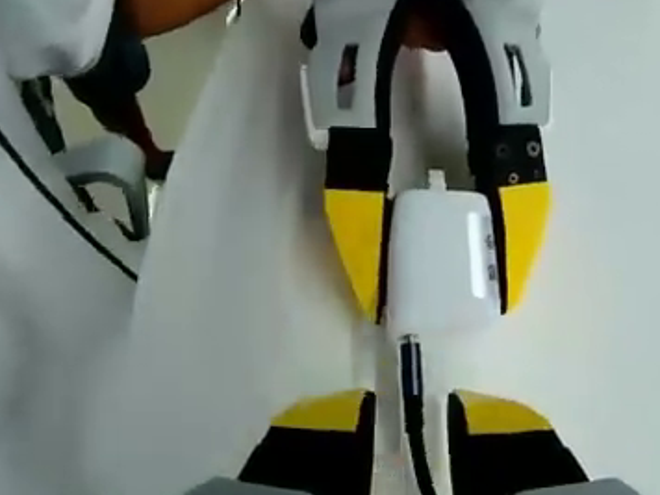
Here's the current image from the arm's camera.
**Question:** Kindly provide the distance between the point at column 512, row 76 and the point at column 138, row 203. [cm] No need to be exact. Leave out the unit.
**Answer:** 46

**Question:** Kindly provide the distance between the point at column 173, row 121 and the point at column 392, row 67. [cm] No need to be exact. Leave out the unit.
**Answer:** 130

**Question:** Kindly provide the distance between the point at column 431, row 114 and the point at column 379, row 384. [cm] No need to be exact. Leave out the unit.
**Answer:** 14

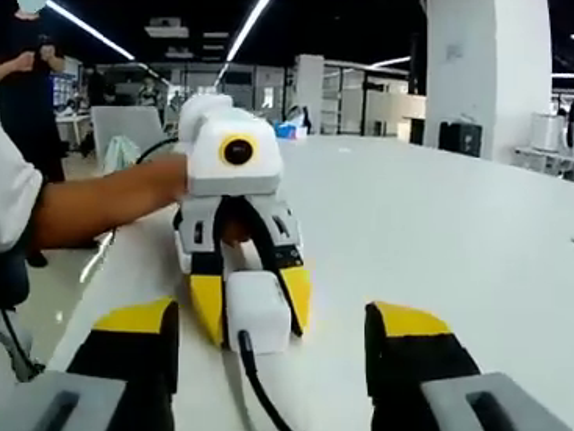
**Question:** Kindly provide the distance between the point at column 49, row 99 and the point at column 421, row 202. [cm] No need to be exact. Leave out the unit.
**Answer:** 207

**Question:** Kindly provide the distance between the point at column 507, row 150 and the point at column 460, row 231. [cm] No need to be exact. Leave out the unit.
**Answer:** 291

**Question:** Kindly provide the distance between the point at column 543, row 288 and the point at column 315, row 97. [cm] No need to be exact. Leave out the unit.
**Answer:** 601

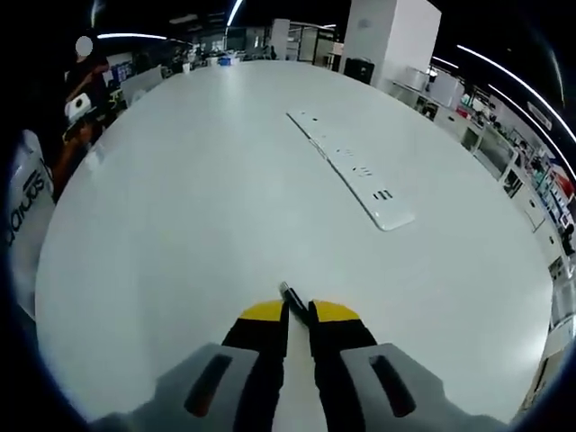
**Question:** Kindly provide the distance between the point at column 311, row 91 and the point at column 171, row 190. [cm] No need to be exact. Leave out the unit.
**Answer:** 52

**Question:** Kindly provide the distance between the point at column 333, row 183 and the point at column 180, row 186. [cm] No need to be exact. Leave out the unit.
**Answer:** 18

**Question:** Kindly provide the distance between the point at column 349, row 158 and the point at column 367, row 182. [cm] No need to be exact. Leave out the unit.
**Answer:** 5

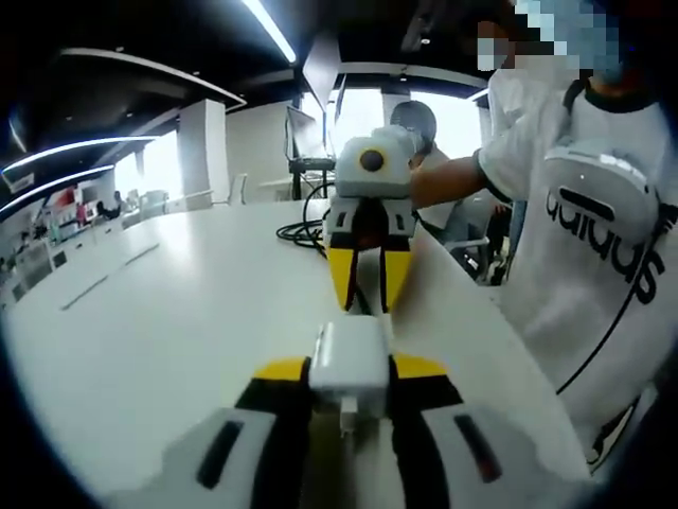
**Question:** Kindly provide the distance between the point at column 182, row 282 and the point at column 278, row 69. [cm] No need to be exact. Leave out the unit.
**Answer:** 453

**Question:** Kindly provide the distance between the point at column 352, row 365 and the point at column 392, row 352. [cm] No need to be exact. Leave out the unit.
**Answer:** 6

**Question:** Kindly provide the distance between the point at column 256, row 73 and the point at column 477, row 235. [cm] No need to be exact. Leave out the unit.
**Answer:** 450

